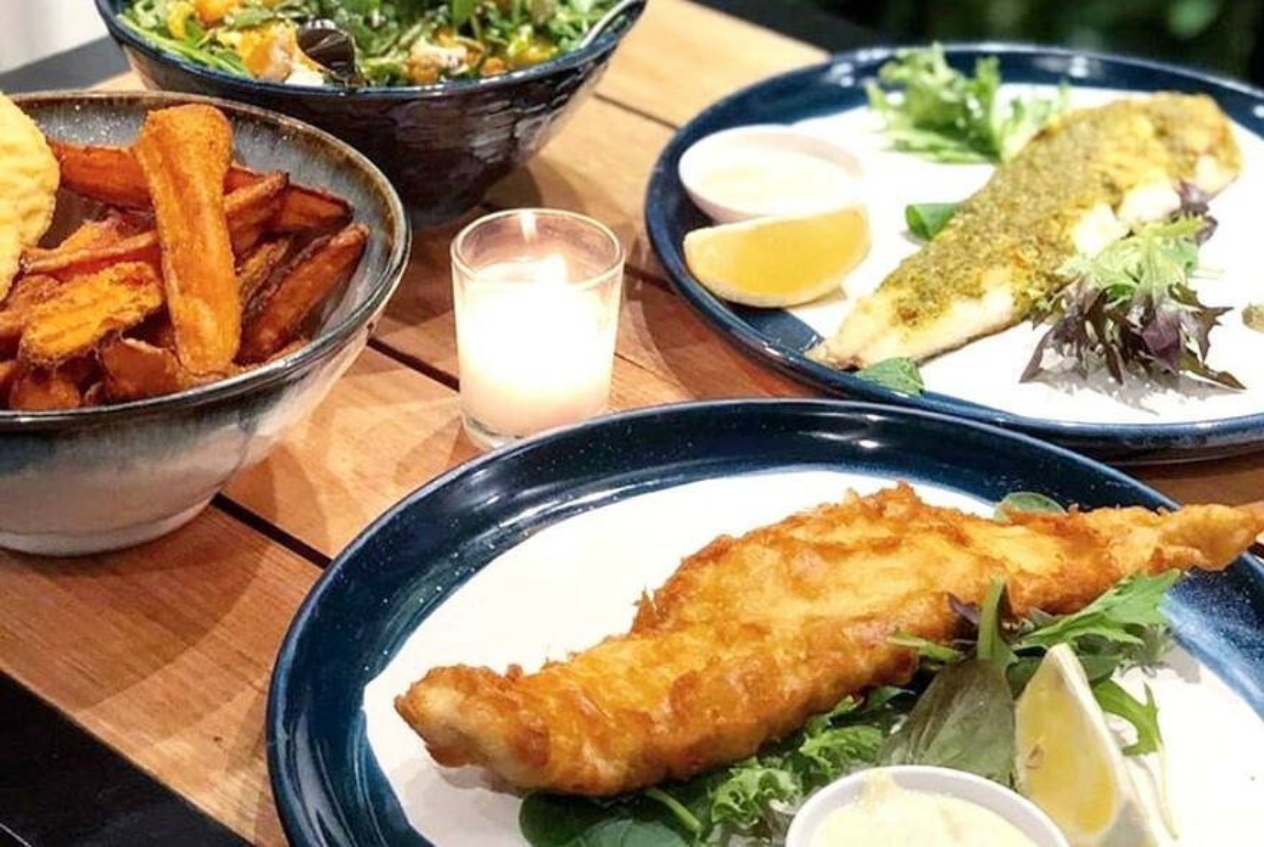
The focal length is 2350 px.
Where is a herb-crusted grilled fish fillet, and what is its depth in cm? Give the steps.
Location: (1042, 223)
Endpoints: (822, 361), (1214, 106)
Apparent span = sqrt((1214 - 822)**2 + (361 - 106)**2) = 468 px
Physical span ~ 16.7 cm
Distance = focal length * physical span / apparent span = 2350 * 16.7 / 468 = 83.9 cm
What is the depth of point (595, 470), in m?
0.68
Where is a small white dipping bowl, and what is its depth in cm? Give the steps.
Location: (760, 155)
Endpoints: (677, 170), (862, 170)
Apparent span = 862 - 677 = 185 px
Physical span ~ 6.8 cm
Distance = focal length * physical span / apparent span = 2350 * 6.8 / 185 = 86.4 cm
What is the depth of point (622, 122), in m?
0.93
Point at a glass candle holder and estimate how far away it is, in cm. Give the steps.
Location: (533, 322)
Endpoints: (519, 437), (547, 210)
Apparent span = sqrt((547 - 519)**2 + (437 - 210)**2) = 229 px
Physical span ~ 7.0 cm
Distance = focal length * physical span / apparent span = 2350 * 7.0 / 229 = 71.8 cm
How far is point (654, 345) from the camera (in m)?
0.78
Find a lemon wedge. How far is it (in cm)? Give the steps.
Location: (779, 256)
Endpoints: (690, 269), (868, 243)
Apparent span = sqrt((868 - 690)**2 + (269 - 243)**2) = 180 px
Physical span ~ 6.0 cm
Distance = focal length * physical span / apparent span = 2350 * 6.0 / 180 = 78.3 cm
